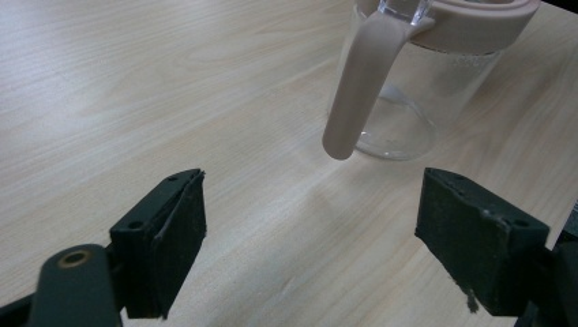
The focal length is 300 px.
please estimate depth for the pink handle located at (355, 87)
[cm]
12.2cm.
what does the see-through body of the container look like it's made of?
clear glass or plastic
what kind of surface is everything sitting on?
a light wood-grain tabletop
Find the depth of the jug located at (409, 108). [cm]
15.8cm.
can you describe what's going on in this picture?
a clear container with a pinkish-beige handle and rim stands near the top right, partly cut off by the edge of the photo. two dark gripper fingers reach in from the bottom left and bottom right, open with nothing between them. the rest of the view is mostly a pale wood-look surface.
